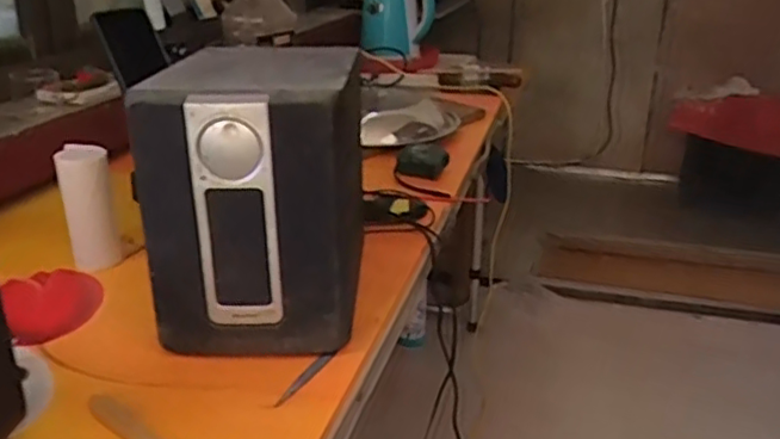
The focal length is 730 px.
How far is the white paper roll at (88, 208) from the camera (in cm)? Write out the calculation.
Opposite edges: (77, 143), (102, 270)
True size ≈ 14.0 cm
Size in pixels = √((102 − 77)² + (270 − 143)²) = 129 px
Depth = focal length × true size ÷ size in pixels = 730 × 14.0 ÷ 129 = 79.2 cm
